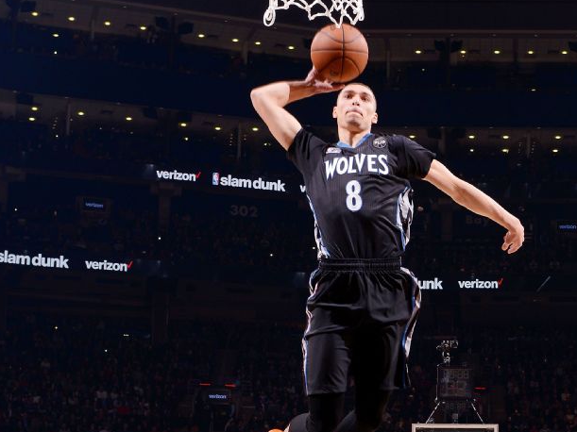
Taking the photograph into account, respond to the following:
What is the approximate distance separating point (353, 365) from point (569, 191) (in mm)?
37908

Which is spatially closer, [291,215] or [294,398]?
[294,398]

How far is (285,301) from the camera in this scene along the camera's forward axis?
153ft

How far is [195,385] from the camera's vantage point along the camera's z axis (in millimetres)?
41089

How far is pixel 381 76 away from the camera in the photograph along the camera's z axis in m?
47.2

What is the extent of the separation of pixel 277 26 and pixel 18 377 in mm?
16046

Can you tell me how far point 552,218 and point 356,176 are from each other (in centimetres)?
4088

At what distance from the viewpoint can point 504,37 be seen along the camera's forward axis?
46.2 meters

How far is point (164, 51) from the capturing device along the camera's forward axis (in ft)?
151

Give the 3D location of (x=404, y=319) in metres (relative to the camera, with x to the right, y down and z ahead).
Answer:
(0.71, 0.63, 7.49)

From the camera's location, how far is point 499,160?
157 feet

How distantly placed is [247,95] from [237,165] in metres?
3.10

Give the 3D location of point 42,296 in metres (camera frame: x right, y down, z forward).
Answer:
(-8.91, 2.92, 44.71)

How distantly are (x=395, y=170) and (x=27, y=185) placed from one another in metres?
39.2

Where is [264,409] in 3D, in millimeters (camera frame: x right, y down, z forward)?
(-769, 6340, 40344)

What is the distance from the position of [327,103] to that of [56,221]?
10617mm

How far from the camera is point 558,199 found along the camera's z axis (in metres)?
44.9

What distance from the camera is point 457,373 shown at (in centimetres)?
3218

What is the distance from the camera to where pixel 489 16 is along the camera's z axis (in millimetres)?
45589
